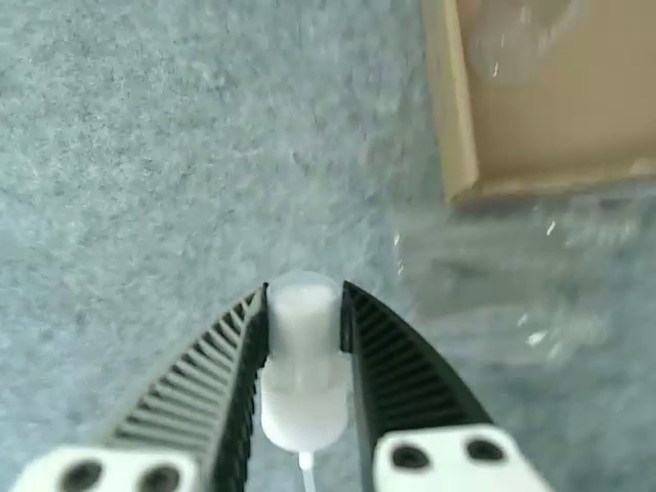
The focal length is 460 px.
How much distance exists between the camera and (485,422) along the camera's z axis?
84mm

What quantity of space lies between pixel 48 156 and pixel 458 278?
0.735 feet

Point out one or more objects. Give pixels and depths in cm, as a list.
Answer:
- brown cardboard box (451, 114): 20.3 cm
- grey carpet (155, 154): 24.2 cm

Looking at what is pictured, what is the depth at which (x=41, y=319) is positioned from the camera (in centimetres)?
25.1

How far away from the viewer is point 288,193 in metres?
0.235

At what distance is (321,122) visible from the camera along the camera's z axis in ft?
0.763

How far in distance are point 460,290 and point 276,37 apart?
0.157 metres

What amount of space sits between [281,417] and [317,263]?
10.7cm

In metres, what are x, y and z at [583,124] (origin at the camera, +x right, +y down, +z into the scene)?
(0.122, -0.059, 0.219)

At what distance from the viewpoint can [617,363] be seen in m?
0.221

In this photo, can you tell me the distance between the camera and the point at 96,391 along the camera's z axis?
24.7 centimetres

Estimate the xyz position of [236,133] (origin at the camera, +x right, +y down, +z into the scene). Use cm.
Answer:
(-4.6, -5.9, 23.7)

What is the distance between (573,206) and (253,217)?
156 mm

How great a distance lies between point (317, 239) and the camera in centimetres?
23.4

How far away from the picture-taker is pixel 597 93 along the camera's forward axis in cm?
22.0
